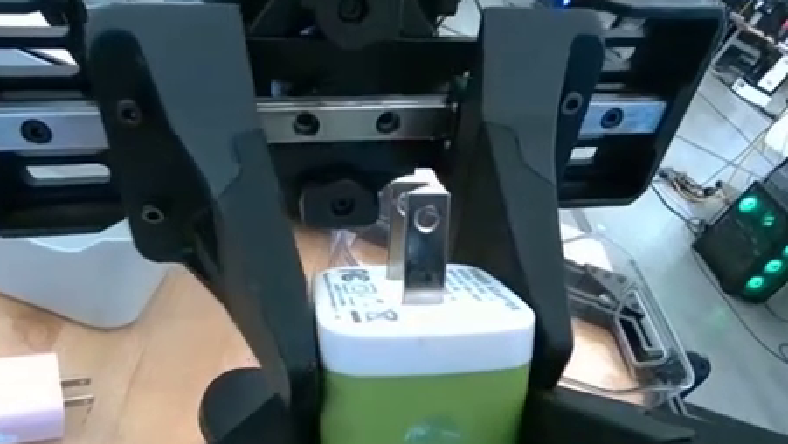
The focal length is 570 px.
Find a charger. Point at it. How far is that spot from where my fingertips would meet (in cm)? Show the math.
Where the fingertips would meet: at (414, 404), depth: about 10.9 cm
Charger: at (14, 404), depth: about 26.9 cm
Forward = object depth - fingertip depth = 26.9 - 10.9 = 16.0 cm
Right of the fingertips: about -17.5 cm
Down from the fingertips: about 2.8 cm
Distance = sqrt(forward^2 + right^2 + down^2) = sqrt(16.0^2 + (-17.5)^2 + 2.8^2) = 23.9 cm
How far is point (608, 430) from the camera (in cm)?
6.8
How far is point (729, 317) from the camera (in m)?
2.968
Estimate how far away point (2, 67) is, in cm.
12.7
